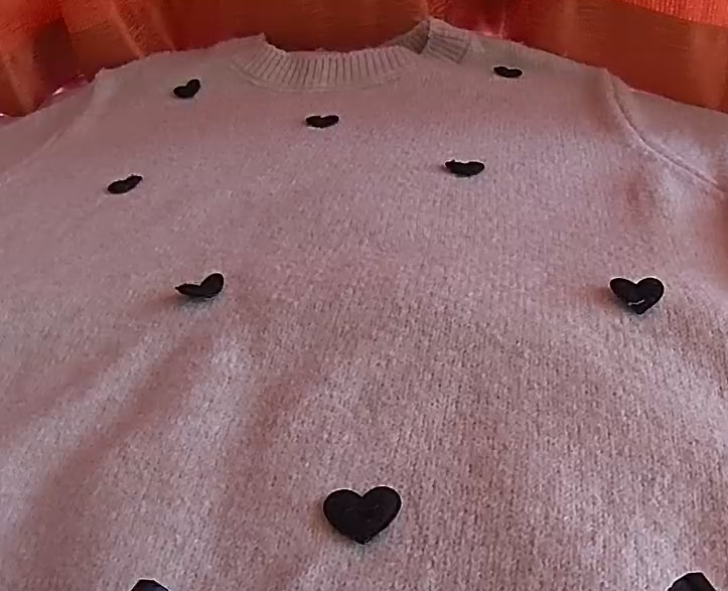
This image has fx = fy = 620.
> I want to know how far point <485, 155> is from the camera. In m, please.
Somewhere near 0.317 metres.
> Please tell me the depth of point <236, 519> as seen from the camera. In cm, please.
Roughly 15.8 centimetres from the viewpoint.
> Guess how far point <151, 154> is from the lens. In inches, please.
About 13.9 inches.
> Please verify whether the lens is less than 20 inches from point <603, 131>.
yes
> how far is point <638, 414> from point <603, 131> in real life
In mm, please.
It comes to 231 millimetres.
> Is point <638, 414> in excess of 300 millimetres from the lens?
no
